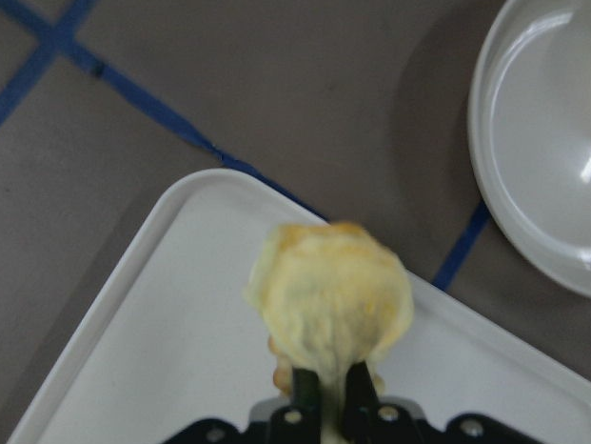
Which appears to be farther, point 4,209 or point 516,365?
point 516,365

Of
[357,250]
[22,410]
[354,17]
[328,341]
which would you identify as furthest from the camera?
[354,17]

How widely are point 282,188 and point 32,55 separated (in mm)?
137

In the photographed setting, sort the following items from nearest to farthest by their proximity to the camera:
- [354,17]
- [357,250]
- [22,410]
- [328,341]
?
[328,341] < [357,250] < [22,410] < [354,17]

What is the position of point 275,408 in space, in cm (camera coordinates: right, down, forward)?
(-0.6, 5.4, 12.9)

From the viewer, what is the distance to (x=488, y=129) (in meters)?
0.25

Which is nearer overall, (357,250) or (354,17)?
(357,250)

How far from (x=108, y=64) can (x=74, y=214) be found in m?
0.08

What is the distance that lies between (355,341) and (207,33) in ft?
0.57

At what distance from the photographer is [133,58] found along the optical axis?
8.71 inches

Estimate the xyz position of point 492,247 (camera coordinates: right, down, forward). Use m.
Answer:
(0.114, 0.015, 0.254)

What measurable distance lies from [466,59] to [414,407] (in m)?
0.21

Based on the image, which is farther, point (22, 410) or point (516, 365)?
point (516, 365)

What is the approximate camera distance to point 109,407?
0.701 ft

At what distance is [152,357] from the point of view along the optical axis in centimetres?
21.8

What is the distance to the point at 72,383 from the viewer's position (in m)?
0.21

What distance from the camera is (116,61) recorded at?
22.0cm

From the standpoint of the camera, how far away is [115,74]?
22.0 centimetres

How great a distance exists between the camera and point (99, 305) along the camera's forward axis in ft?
0.69

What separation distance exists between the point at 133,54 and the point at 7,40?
2.30 inches

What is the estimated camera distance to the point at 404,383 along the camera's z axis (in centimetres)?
24.1

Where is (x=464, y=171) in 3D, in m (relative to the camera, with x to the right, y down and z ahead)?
(0.098, -0.029, 0.253)
